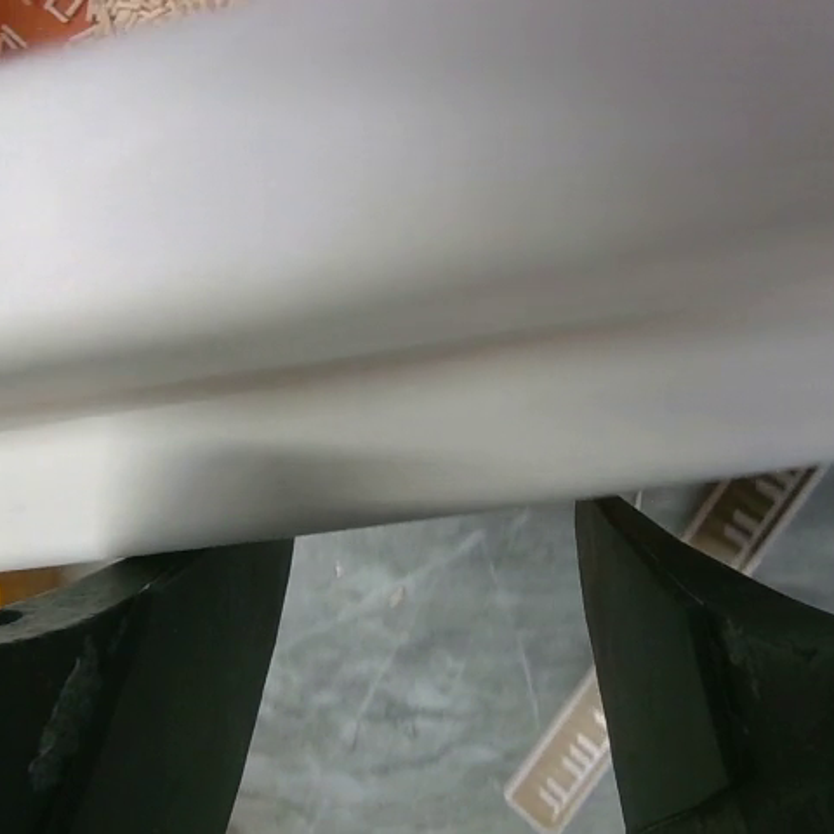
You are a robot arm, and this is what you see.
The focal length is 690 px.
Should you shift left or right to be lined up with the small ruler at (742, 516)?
Right.
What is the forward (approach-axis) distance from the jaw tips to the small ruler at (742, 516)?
1.8 centimeters.
